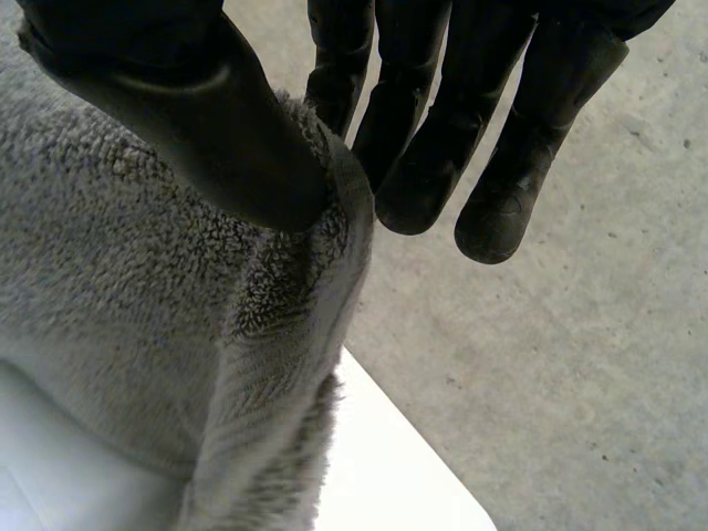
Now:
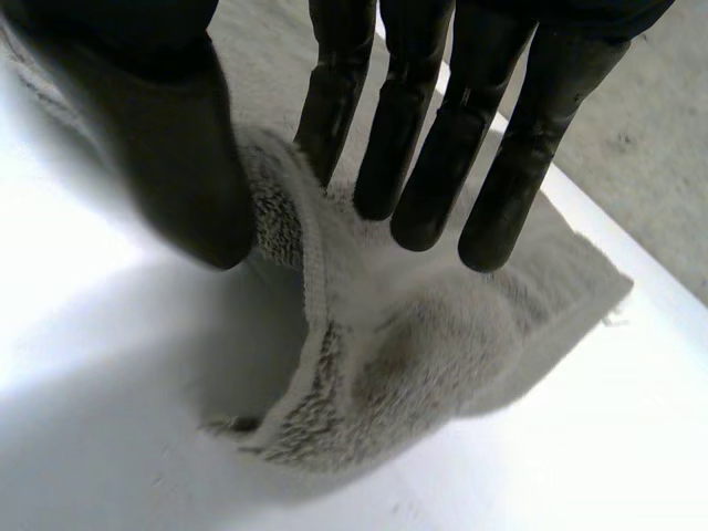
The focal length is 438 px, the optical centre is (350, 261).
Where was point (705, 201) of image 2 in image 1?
[404, 350]
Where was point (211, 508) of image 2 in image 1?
out of view
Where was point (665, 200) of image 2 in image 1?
[384, 347]
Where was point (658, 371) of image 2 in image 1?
[331, 489]
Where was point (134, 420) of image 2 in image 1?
out of view
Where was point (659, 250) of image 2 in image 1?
[382, 381]
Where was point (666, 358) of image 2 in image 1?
[343, 478]
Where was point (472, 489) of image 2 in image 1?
out of view
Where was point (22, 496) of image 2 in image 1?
out of view
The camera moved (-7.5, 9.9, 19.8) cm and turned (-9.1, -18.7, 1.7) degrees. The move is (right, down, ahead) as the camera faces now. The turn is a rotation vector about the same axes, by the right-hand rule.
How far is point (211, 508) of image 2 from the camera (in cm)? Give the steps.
Same point in image 1: out of view, so can't triangulate
Depth by eye ≈ 11.2 cm
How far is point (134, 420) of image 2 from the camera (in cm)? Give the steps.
Same point in image 1: out of view, so can't triangulate
Depth by eye ≈ 11.5 cm
